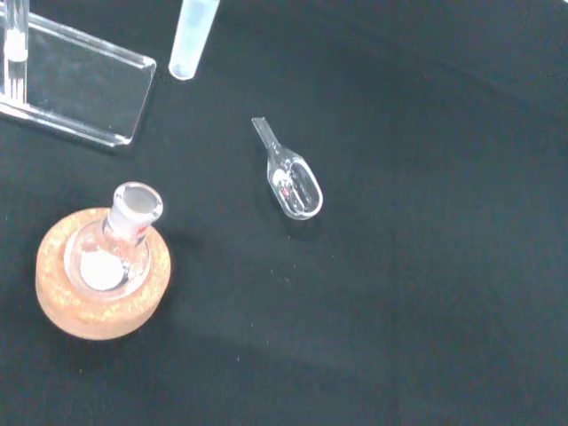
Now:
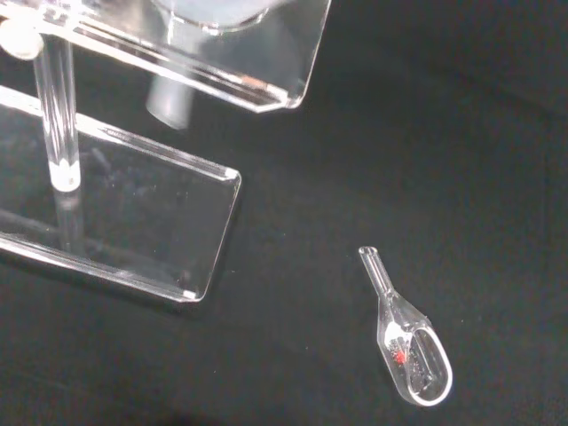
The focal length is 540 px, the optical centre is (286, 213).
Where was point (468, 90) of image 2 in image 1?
[334, 23]
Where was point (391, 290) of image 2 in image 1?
[275, 142]
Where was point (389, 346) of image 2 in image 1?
[276, 182]
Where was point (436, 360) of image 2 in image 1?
[309, 186]
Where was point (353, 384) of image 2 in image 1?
[250, 206]
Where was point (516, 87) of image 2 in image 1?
[372, 25]
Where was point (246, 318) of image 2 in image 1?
[165, 158]
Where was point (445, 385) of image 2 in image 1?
[318, 202]
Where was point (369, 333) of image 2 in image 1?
[262, 177]
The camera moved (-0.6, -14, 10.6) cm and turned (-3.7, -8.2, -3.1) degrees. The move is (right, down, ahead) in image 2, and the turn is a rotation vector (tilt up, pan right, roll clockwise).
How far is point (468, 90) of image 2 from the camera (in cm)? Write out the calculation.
In image 1: (334, 23)
Lens distortion: small
With the camera's turn undone = (334, 23) rotated by (3.7, 8.2, 3.1) degrees = (428, -17)
Shift in y = -17 - 90 = -107 px
Pixels from centre = -17 - 213 = -230 px
Depth = (focal length * move down - pixels from centre * move ahead) / shift = (540 * (-14) - (-230) * 10.6) / (-107) = (-7560 - (-2438)) / (-107) = -5122 / (-107) = 47.9 cm
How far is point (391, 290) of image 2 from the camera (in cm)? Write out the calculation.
In image 1: (275, 142)
Lens distortion: small
With the camera's turn undone = (275, 142) rotated by (3.7, 8.2, 3.1) degrees = (358, 107)
Shift in y = 107 - 290 = -183 px
Pixels from centre = 107 - 213 = -106 px
Depth = (focal length * move down - pixels from centre * move ahead) / shift = (540 * (-14) - (-106) * 10.6) / (-183) = (-7560 - (-1123.6)) / (-183) = -6436.4 / (-183) = 35.2 cm
